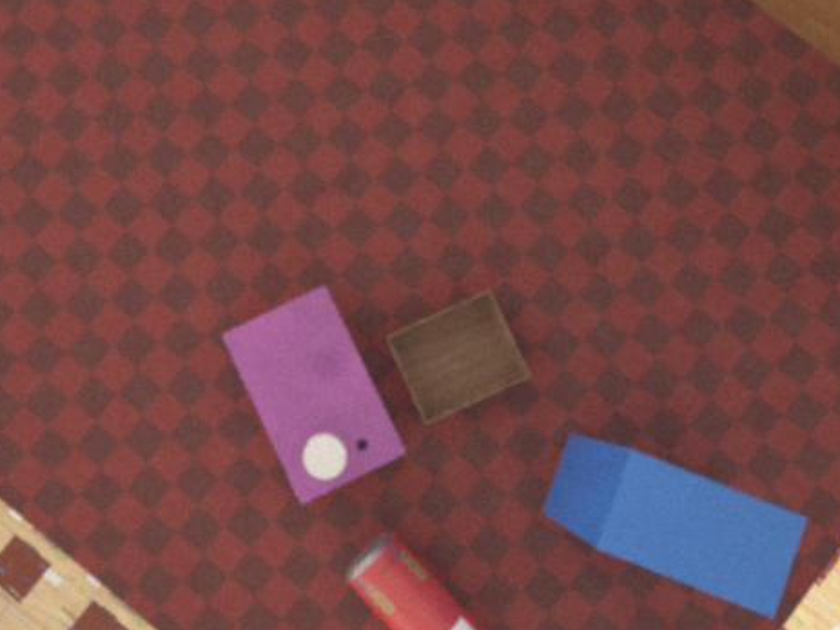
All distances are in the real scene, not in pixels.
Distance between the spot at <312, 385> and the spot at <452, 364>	132 millimeters
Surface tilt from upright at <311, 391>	90 degrees
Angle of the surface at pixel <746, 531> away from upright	90 degrees
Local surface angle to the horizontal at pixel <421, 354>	0 degrees
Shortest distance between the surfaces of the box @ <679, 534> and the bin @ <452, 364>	62 millimeters
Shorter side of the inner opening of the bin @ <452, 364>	75 millimeters
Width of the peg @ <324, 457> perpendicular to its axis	32 millimeters
